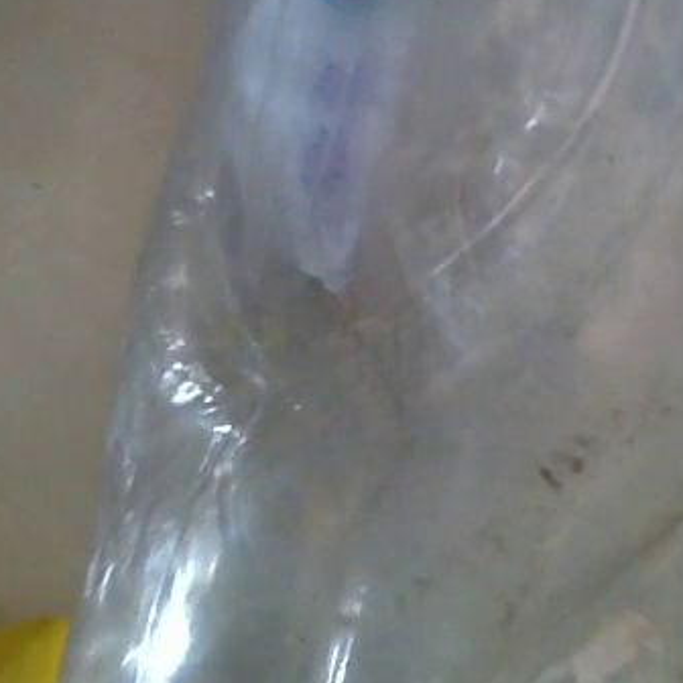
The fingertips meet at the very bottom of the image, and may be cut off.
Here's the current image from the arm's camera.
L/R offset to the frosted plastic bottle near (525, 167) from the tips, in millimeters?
right by 12 millimeters
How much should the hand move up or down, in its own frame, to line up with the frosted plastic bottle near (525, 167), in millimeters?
up by 51 millimeters
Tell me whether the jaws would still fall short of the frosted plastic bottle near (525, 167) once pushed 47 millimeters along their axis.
no
